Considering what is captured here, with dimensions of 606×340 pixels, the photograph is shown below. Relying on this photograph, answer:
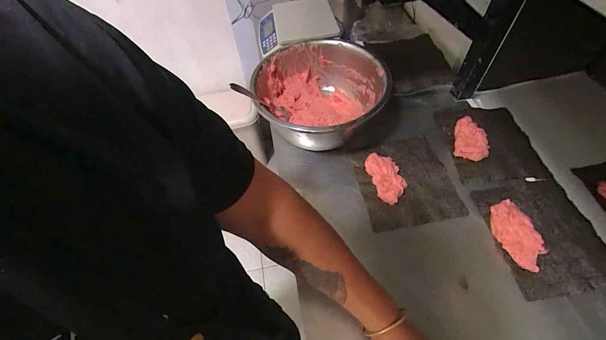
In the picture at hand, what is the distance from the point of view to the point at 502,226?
49.3 centimetres

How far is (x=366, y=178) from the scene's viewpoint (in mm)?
591

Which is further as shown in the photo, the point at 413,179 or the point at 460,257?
the point at 413,179

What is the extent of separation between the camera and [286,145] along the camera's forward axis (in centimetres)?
66.2

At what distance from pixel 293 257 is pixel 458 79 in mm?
592

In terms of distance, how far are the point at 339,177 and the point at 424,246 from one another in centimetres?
21.1

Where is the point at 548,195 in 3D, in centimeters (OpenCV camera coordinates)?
(47.0, 4.9, 54.1)

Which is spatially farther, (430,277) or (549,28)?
(549,28)

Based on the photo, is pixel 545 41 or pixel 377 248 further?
pixel 545 41

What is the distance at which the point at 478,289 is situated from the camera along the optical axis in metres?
0.460

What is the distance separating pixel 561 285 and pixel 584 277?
0.143 ft

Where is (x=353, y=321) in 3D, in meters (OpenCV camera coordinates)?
(0.081, 0.243, 0.451)

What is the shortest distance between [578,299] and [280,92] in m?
0.674

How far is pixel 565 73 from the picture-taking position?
2.386 ft

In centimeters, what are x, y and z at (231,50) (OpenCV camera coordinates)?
(-31.7, -52.5, 124.5)

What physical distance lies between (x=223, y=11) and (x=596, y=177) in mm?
1245

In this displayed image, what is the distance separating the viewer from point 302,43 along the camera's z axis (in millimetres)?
673

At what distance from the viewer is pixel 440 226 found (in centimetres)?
52.4

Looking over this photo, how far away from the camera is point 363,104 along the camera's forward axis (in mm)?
697

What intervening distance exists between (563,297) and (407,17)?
75.5 cm

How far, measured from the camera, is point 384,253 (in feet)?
1.660
